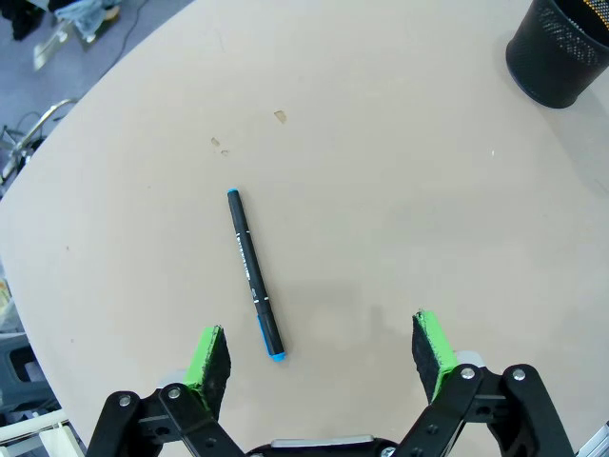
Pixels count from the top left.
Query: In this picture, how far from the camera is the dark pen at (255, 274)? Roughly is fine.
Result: 0.24 m
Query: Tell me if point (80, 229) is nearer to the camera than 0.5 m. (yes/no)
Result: yes
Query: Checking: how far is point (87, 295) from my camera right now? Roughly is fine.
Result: 0.28 m
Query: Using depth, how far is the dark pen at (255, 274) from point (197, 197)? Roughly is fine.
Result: 0.08 m
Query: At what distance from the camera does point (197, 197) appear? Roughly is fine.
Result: 0.27 m
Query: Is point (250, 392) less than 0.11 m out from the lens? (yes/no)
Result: no
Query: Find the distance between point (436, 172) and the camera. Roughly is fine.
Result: 0.24 m
